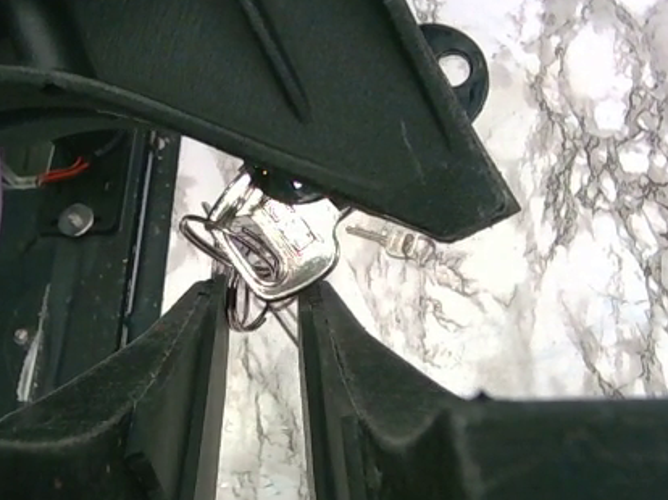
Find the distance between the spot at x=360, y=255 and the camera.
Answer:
about 18.7 in
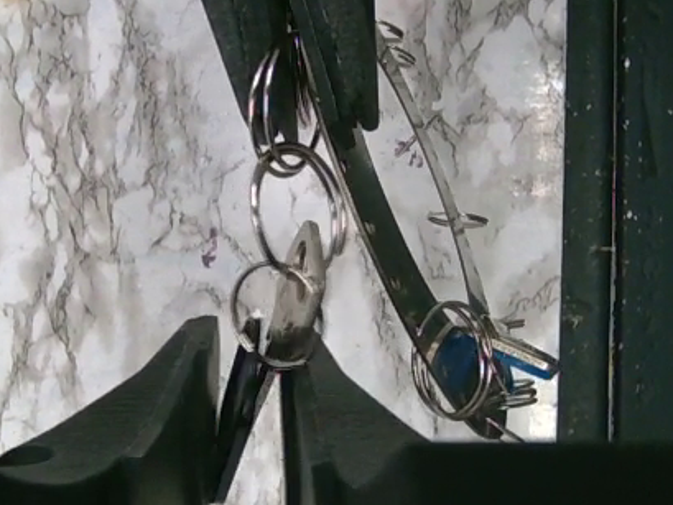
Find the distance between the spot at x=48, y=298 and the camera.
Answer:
about 15.9 in
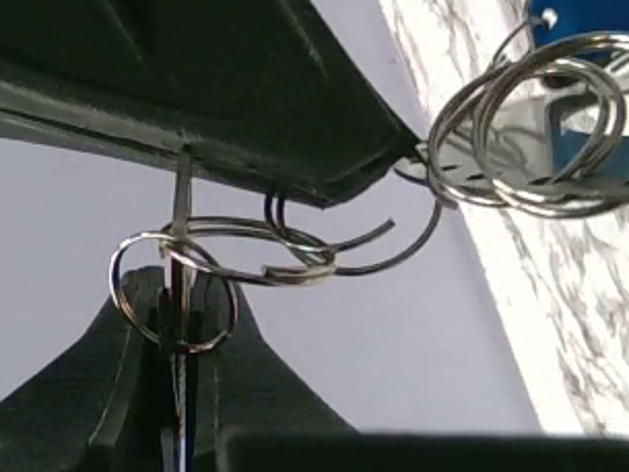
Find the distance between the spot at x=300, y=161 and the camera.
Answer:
about 4.5 in
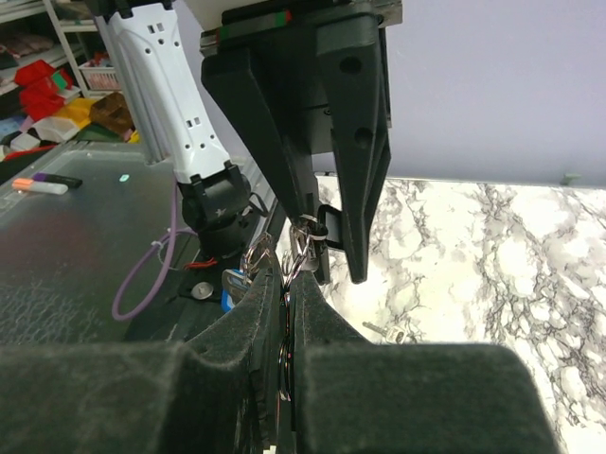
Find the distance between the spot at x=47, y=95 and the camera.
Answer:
about 81.8 in
